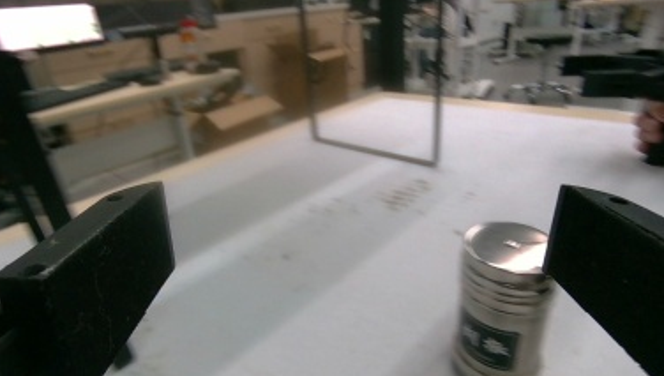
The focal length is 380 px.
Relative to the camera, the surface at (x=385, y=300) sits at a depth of 25.9 centimeters.
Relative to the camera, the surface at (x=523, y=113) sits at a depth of 60.8 centimeters.
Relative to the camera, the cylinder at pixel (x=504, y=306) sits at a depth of 16.7 centimeters.
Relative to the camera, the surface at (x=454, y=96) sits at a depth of 264.1 centimeters.
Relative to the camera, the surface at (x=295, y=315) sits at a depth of 25.3 centimeters.
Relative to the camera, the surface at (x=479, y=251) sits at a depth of 17.4 centimeters.
